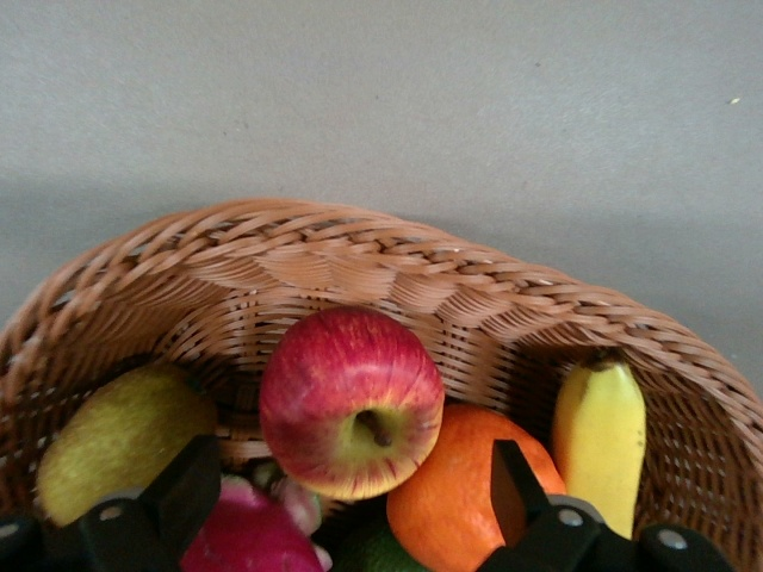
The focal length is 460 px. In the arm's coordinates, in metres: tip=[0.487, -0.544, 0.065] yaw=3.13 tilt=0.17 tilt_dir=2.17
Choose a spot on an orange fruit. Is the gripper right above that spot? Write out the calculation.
Orange fruit: pixel (460, 501)
Where the gripper would land: (356, 463)
Offset right in the picture ≈ 0.039 m
Offset up in the picture ≈ -0.020 m
Picture right, in the arm's axes = (cos(yaw), sin(yaw)) = (cos(3.13), sin(3.13)) = (-1.000, 0.012)
Picture up, in the arm's axes = (-sin(yaw), cos(yaw)) = (-0.012, -1.000)
Move = offset right × picture right + offset up × picture up = 0.039 × (-1.000, 0.012) + (-0.020) × (-0.012, -1.000) = (-0.039, 0.020) m
Goal = tip + move = (0.487, -0.544) + (-0.039, 0.020) = (0.448, -0.524) m
Length of the move = √((-0.039)² + 0.020²) = 0.044 m
Lined up (within 0.02 m)? 0.044 ≥ 0.02, so no
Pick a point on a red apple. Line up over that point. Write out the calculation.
Red apple: pixel (352, 400)
Where the gripper would land: (356, 463)
Offset right in the picture ≈ -0.001 m
Offset up in the picture ≈ 0.026 m
Picture right, in the arm's axes = (cos(yaw), sin(yaw)) = (cos(3.13), sin(3.13)) = (-1.000, 0.012)
Picture up, in the arm's axes = (-sin(yaw), cos(yaw)) = (-0.012, -1.000)
Move = offset right × picture right + offset up × picture up = -0.001 × (-1.000, 0.012) + 0.026 × (-0.012, -1.000) = (0.001, -0.026) m
Goal = tip + move = (0.487, -0.544) + (0.001, -0.026) = (0.488, -0.570) m
Length of the move = √(0.001² + (-0.026)²) = 0.026 m
Lined up before moving (within 0.02 m)? 0.026 ≥ 0.02, so no
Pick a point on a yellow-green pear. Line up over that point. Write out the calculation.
Yellow-green pear: pixel (119, 435)
Where the gripper would land: (356, 463)
Offset right in the picture ≈ -0.083 m
Offset up in the picture ≈ 0.013 m
Picture right, in the arm's axes = (cos(yaw), sin(yaw)) = (cos(3.13), sin(3.13)) = (-1.000, 0.012)
Picture up, in the arm's axes = (-sin(yaw), cos(yaw)) = (-0.012, -1.000)
Move = offset right × picture right + offset up × picture up = -0.083 × (-1.000, 0.012) + 0.013 × (-0.012, -1.000) = (0.083, -0.014) m
Goal = tip + move = (0.487, -0.544) + (0.083, -0.014) = (0.570, -0.558) m
Length of the move = √(0.083² + (-0.014)²) = 0.084 m
Lined up before moving (within 0.02 m)? 0.084 ≥ 0.02, so no
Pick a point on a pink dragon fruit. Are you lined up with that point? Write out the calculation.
Pink dragon fruit: pixel (244, 535)
Where the gripper would land: (356, 463)
Offset right in the picture ≈ -0.042 m
Offset up in the picture ≈ -0.026 m
Picture right, in the arm's axes = (cos(yaw), sin(yaw)) = (cos(3.13), sin(3.13)) = (-1.000, 0.012)
Picture up, in the arm's axes = (-sin(yaw), cos(yaw)) = (-0.012, -1.000)
Move = offset right × picture right + offset up × picture up = -0.042 × (-1.000, 0.012) + (-0.026) × (-0.012, -1.000) = (0.042, 0.025) m
Goal = tip + move = (0.487, -0.544) + (0.042, 0.025) = (0.529, -0.519) m
Length of the move = √(0.042² + 0.025²) = 0.049 m
Lined up (within 0.02 m)? 0.049 ≥ 0.02, so no
